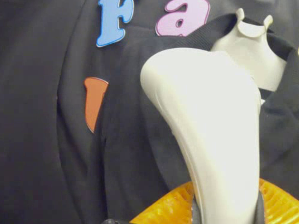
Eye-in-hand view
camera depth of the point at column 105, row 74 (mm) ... 827
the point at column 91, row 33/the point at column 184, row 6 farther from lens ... point at column 91, row 33
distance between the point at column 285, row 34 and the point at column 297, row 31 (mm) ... 46
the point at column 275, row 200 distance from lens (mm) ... 85
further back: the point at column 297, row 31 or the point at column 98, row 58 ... point at column 98, row 58
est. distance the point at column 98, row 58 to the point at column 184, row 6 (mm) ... 439
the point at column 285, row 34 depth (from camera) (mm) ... 475
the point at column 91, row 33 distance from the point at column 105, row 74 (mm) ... 255
